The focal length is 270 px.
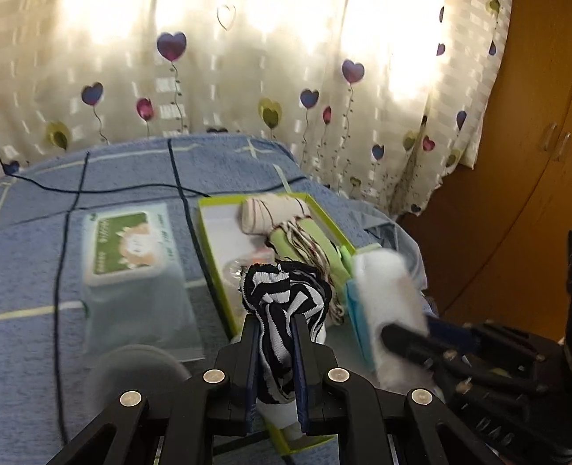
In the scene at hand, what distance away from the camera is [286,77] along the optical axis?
0.516 meters

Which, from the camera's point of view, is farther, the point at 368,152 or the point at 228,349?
the point at 368,152

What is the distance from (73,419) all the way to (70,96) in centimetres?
50.8

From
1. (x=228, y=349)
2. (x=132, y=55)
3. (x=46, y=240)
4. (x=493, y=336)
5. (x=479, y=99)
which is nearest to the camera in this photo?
(x=228, y=349)

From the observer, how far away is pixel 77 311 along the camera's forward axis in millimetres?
191

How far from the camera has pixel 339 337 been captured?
0.224 meters

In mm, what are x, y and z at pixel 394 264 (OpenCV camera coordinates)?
(76, 21, 178)

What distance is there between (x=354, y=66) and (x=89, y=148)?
24.89 inches

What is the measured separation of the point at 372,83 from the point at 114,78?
588 mm

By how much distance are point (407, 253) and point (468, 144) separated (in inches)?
17.68

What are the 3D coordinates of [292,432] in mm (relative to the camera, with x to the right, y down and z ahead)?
(6, 128, 140)

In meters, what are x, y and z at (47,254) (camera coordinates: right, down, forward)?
(-0.278, 0.019, 0.225)

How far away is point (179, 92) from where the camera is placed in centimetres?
48.0

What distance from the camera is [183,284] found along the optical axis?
0.606 ft

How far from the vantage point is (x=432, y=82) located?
2.094 ft

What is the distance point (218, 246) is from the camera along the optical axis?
302 millimetres

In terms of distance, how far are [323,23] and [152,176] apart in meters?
0.452

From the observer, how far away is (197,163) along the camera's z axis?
44.1cm

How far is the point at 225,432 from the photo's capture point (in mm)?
59

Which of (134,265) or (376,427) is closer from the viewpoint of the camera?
(376,427)

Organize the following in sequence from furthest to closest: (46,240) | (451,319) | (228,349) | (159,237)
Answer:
(451,319) > (46,240) > (159,237) > (228,349)

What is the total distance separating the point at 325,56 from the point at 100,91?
45.5 centimetres

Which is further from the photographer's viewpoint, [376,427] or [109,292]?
[109,292]
